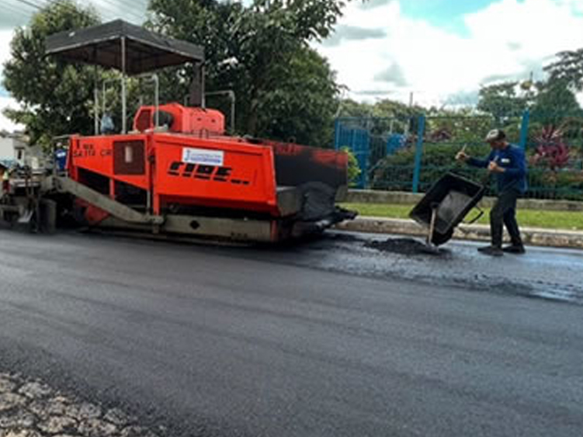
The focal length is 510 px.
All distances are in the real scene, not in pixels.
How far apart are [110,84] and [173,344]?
11183mm

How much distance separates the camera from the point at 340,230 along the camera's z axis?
869 cm

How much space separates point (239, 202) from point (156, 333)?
296 cm

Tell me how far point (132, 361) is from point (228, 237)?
357 cm

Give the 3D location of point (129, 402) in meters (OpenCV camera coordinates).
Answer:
(-0.81, 0.92, 2.57)

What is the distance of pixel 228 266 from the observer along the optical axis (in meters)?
5.55

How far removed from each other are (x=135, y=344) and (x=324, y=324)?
1.32 meters

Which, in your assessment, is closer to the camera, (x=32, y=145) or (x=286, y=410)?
(x=286, y=410)

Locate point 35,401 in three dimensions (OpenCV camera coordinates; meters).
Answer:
(-1.28, 0.91, 2.55)

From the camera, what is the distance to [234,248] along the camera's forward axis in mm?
6545

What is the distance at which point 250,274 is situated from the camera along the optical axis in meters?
5.20

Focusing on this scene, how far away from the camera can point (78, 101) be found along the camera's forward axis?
1665 cm

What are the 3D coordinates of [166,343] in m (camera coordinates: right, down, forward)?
(-0.81, 0.81, 3.32)

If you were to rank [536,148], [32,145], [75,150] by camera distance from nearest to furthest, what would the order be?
1. [75,150]
2. [536,148]
3. [32,145]

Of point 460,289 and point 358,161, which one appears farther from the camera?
point 358,161

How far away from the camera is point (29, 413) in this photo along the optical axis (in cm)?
243

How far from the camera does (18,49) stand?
675 inches

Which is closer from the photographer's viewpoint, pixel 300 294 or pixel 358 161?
pixel 300 294

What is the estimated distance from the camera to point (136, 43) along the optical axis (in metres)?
7.45

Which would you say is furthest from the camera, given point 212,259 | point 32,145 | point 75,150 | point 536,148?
point 32,145

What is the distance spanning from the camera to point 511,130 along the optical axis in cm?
1226

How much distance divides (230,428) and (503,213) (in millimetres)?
5453

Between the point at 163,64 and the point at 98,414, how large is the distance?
715cm
